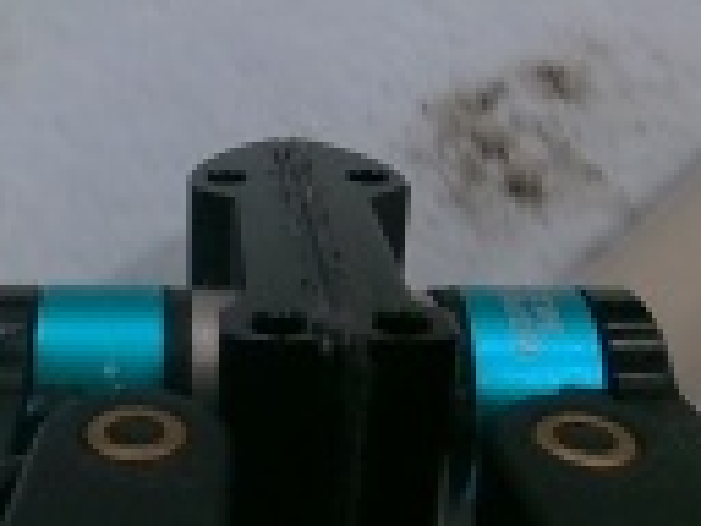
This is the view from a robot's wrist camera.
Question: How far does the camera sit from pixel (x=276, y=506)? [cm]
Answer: approximately 7.5 cm

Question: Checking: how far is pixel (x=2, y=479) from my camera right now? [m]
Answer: approximately 0.069 m

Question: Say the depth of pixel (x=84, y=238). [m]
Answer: approximately 0.119 m

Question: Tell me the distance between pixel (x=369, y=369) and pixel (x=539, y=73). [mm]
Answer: approximately 66 mm

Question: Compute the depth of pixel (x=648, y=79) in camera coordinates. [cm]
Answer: approximately 13.1 cm

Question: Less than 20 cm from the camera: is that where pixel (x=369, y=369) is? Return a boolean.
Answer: true

